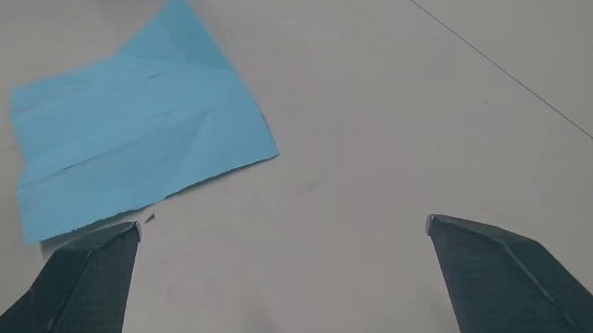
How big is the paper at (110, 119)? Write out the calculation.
Actual span ≈ 12.9 cm
Edge pixels: (23, 153), (234, 71)
Apparent span = √((234 − 23)² + (153 − 71)²) = 226 px
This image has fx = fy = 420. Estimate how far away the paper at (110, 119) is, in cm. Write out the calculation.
Depth = focal length × actual span / apparent span = 420 × 12.9 / 226 = 24.0 cm
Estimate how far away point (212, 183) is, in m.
0.215
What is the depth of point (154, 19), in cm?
28.4
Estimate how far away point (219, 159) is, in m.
0.220
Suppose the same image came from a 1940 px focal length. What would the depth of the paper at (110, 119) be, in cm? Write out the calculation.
Depth = focal length × actual span / apparent span = 1940 × 12.9 / 226 = 110.7 cm
